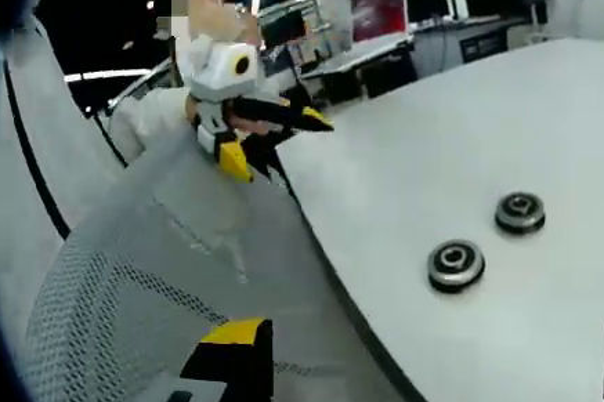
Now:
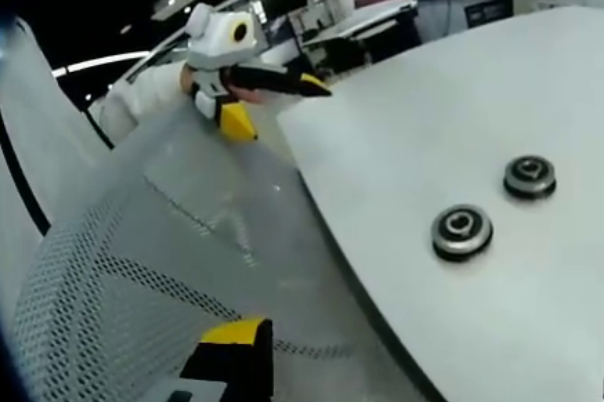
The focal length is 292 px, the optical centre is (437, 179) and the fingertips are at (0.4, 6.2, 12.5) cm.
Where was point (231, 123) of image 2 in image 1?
[229, 163]
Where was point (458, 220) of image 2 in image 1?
[452, 254]
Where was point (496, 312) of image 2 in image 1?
[491, 340]
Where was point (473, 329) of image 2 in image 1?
[469, 356]
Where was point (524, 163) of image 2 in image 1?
[514, 200]
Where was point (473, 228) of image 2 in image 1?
[466, 261]
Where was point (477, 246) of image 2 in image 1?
[470, 278]
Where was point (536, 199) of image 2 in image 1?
[527, 233]
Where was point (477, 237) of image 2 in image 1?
[470, 269]
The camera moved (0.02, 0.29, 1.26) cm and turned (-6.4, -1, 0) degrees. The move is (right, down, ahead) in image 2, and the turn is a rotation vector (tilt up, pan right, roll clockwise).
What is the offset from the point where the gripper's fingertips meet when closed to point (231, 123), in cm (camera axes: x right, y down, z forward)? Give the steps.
Match in image 1: (229, 163)
Lens distortion: too large to triangulate
Estimated depth ≈ 20.4 cm
Right of the camera ≈ -17.9 cm
Down from the camera ≈ -4.8 cm
Offset = (right, down, depth) − fingertips = (-17.9, -4.8, 20.4) − (0.4, 6.2, 12.5) = (-18.3, -11.0, 7.9) cm
Would closing now pinch that exact spot? no
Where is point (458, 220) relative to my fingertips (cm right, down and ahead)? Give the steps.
Match in image 1: (452, 254)
Lens distortion: small
Without the rotation = (452, 254) rotated by (6.4, 1, 0) degrees = (457, 220)
Disparity in x = 457 − 458 = -1 px, too small to triangulate
Estimated depth ≈ 20.4 cm
Right of the camera = (x − centre x) × depth / focal length = (458 − 437) × 20.4 / 292 = 1.5 cm
Down from the camera = (y − centre y) × depth / focal length = (220 − 179) × 20.4 / 292 = 2.9 cm
Offset = (right, down, depth) − fingertips = (1.5, 2.9, 20.4) − (0.4, 6.2, 12.5) = (1.1, -3.3, 7.9) cm
Would closing now pinch that exact spot? no
